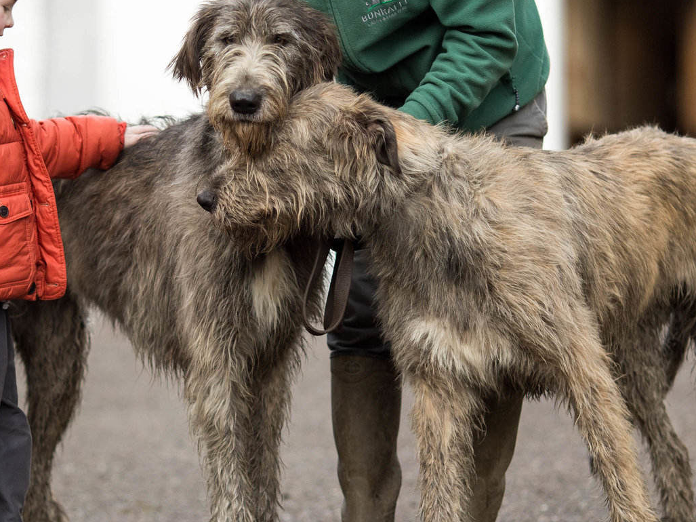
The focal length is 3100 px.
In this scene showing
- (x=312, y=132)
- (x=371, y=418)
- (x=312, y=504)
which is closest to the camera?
(x=312, y=132)

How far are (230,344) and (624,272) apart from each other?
4.37 ft

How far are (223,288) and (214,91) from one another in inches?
37.6

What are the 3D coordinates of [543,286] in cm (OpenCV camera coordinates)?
(57, 7, 900)

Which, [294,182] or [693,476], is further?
[693,476]

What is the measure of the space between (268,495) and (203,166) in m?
1.24

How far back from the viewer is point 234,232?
8.74 metres

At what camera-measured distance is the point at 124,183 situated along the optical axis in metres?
10.5

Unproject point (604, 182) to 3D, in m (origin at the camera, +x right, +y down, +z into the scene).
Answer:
(0.82, -0.25, 10.00)

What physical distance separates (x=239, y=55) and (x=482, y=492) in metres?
1.92

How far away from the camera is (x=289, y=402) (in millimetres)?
10151

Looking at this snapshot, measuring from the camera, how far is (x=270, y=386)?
32.6 feet

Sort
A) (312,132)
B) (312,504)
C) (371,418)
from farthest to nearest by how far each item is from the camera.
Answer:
(312,504)
(371,418)
(312,132)

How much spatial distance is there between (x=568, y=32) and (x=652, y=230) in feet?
76.8

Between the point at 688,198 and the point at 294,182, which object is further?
the point at 688,198

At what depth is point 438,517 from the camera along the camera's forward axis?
8.99m

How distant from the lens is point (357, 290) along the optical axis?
10201 millimetres

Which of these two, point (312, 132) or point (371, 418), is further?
point (371, 418)

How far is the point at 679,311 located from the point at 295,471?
4.43 metres

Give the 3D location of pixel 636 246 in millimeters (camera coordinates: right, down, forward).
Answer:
(925, -47, 9998)

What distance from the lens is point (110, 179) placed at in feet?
34.9

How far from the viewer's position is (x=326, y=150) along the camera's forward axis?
8617 mm

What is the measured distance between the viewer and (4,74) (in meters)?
9.66
